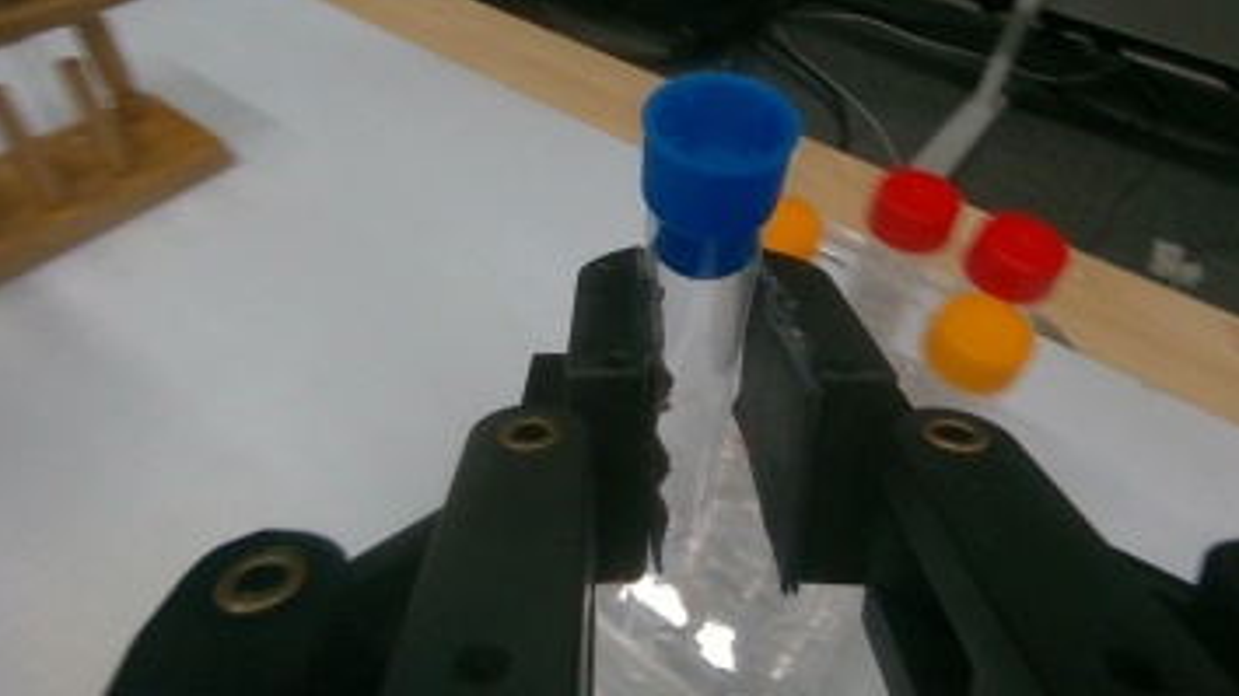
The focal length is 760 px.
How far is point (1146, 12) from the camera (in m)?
1.354
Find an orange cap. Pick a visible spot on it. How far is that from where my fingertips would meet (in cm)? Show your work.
Where the fingertips would meet: pixel (681, 319), depth ≈ 11.2 cm
Orange cap: pixel (981, 337), depth ≈ 15.8 cm
Ahead = object depth - fingertip depth = 15.8 - 11.2 = 4.6 cm
Right of the fingertips ≈ 6.6 cm
Down from the fingertips ≈ 0.6 cm
Total distance = sqrt(ahead^2 + right^2 + down^2) = sqrt(4.6^2 + 6.6^2 + 0.6^2) = 8.1 cm
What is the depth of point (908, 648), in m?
0.068
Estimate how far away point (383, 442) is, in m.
0.271
